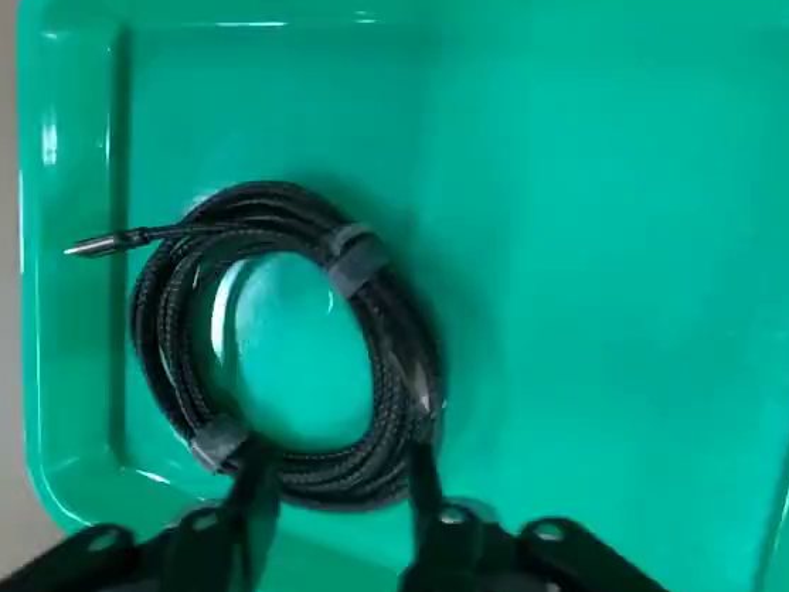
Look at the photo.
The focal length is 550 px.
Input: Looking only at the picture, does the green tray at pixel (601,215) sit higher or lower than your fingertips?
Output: higher
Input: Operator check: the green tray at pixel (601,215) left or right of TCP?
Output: right
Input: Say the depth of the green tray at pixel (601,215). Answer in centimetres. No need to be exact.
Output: 18 centimeters
